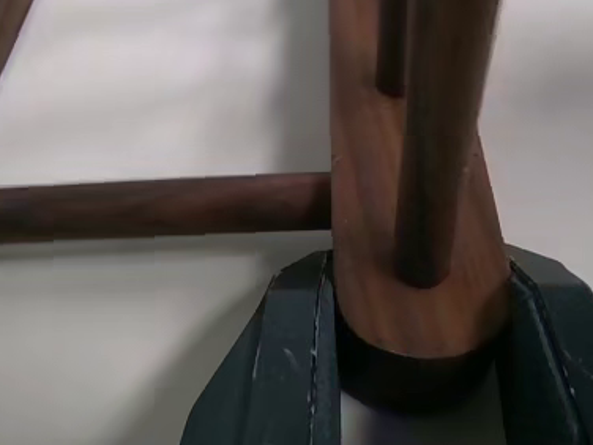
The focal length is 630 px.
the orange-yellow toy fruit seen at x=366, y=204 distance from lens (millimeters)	No orange-yellow toy fruit visible.
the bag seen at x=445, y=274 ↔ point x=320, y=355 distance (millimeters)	Not found.
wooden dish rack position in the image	x=412, y=258
